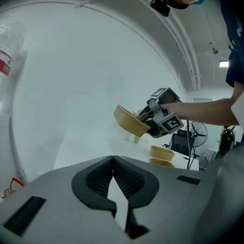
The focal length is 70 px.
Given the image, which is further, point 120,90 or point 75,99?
point 120,90

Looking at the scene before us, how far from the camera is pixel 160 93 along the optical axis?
0.223 meters

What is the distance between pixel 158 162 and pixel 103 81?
613mm

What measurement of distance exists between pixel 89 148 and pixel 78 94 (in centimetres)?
35.1

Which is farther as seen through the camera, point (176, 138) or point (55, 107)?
point (176, 138)

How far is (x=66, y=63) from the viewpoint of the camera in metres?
0.312

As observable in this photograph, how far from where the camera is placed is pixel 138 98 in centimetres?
72.6

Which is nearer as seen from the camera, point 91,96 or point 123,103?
point 91,96

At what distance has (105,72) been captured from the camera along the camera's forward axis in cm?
49.0

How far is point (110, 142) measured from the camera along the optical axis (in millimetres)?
527

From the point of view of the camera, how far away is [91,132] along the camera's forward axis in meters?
0.502

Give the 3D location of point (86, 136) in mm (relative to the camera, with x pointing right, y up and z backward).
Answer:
(-256, -109, -486)

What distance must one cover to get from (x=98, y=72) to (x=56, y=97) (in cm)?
33.7

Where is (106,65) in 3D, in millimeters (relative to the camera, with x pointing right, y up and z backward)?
(-109, 456, -482)

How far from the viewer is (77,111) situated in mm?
423

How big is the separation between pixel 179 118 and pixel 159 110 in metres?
0.064

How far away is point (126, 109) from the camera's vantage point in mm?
659

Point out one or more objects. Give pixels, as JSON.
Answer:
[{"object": "held container", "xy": [130, 121]}]
